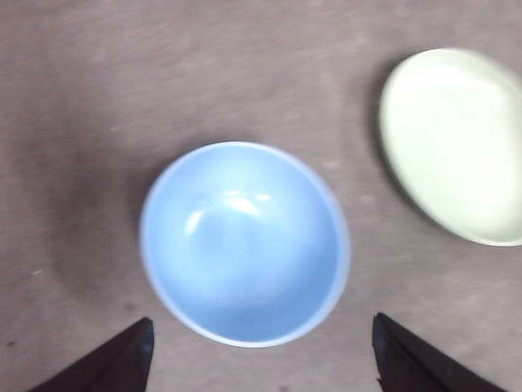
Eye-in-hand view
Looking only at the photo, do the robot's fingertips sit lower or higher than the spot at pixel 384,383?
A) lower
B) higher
B
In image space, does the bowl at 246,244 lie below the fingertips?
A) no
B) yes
A
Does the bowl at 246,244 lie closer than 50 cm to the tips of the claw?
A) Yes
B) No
A
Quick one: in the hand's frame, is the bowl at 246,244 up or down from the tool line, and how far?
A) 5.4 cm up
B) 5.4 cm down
B
